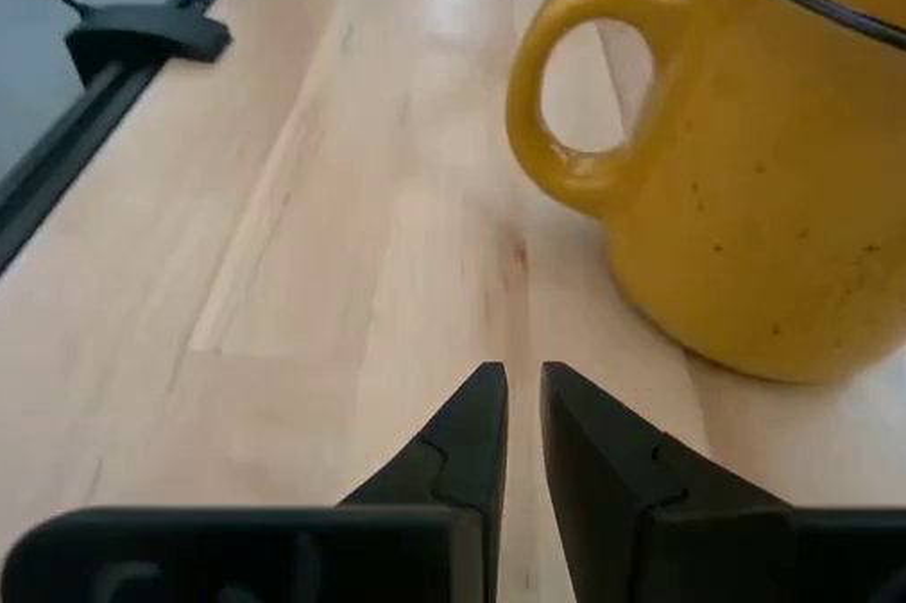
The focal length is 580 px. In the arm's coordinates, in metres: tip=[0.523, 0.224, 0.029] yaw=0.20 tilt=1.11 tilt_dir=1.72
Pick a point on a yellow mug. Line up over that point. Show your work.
Yellow mug: at (820, 172)
Spot straight below the gripper: (501, 476)
Error right in the picture: about 0.057 m
Error up in the picture: about 0.035 m
Picture right, in the arm's axes = (cos(yaw), sin(yaw)) = (cos(0.20), sin(0.20)) = (0.980, 0.199)
Picture up, in the arm's axes = (-sin(yaw), cos(yaw)) = (-0.199, 0.980)
Move = error right * picture right + error up * picture up = 0.057 * (0.980, 0.199) + 0.035 * (-0.199, 0.980) = (0.049, 0.046) m
New position = tip + move = (0.523, 0.224) + (0.049, 0.046) = (0.572, 0.270) m
Length of the move = sqrt(0.049^2 + 0.046^2) = 0.067 m
Lined up before the move (within 0.02 m)? 0.067 >= 0.02, so no
